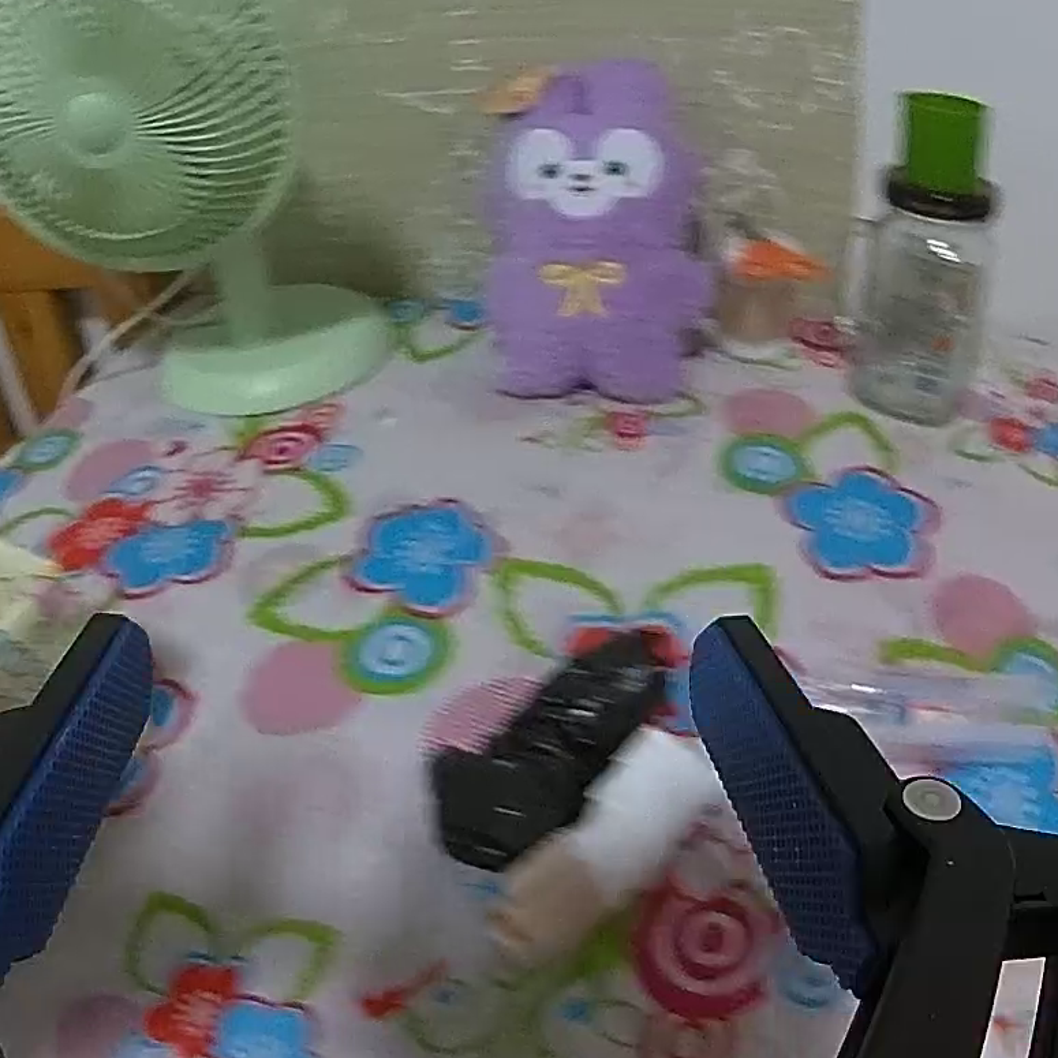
Tell me which of the beige-white tube and the fluffy purple plush bunny is more distant from the lens.
Answer: The fluffy purple plush bunny.
Quick one: is the fluffy purple plush bunny under 9.6 inches wide?
Answer: Yes.
